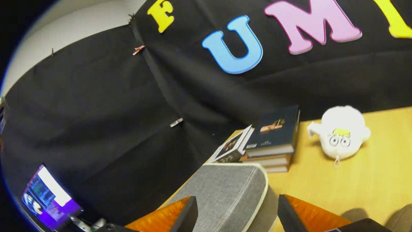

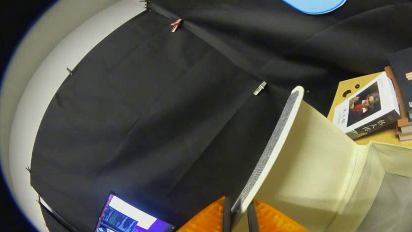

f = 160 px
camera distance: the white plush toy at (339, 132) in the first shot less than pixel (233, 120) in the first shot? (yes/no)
Yes.
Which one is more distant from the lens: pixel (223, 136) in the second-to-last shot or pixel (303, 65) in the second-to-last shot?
It's pixel (223, 136) in the second-to-last shot.
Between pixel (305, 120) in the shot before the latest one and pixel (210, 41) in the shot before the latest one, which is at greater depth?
Pixel (210, 41) in the shot before the latest one is more distant.
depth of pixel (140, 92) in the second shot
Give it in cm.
The camera is 89.7 cm from pixel (140, 92) in the second shot.
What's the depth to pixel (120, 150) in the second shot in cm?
I'd estimate 80.4 cm.
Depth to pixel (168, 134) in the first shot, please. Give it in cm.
The camera is 117.7 cm from pixel (168, 134) in the first shot.
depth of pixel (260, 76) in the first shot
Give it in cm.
Estimated at 79.2 cm.
